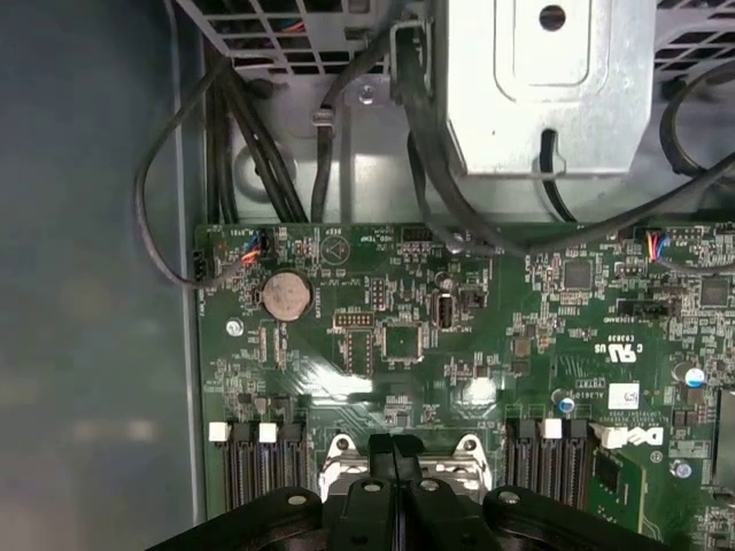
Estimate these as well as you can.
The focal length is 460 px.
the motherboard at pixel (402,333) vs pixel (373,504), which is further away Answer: The motherboard at pixel (402,333)
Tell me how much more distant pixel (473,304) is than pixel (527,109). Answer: 3.4 inches
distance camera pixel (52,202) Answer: 4.3 inches
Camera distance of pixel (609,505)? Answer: 7.1 inches
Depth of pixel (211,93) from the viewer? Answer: 7.9 inches
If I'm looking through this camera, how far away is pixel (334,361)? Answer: 7.8 inches
